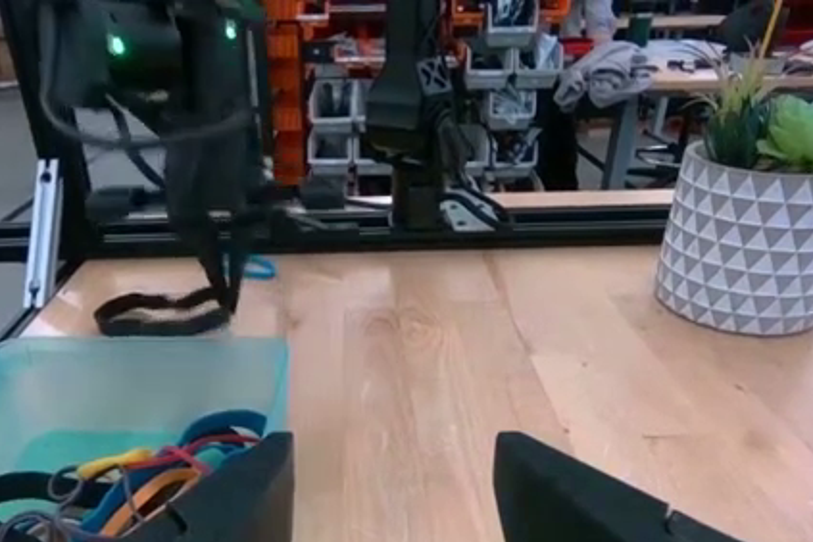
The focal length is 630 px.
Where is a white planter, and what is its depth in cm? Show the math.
Pixel: (762, 237)
Opposite edges: (754, 333), (778, 173)
Size in pixels = sqrt((778 - 754)**2 + (333 - 173)**2) = 162 px
Physical size ~ 12.1 cm
Depth = focal length * physical size / size in pixels = 630 * 12.1 / 162 = 47.1 cm
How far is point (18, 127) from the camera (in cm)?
430.8
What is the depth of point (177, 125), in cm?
36.2
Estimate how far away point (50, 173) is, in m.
0.603
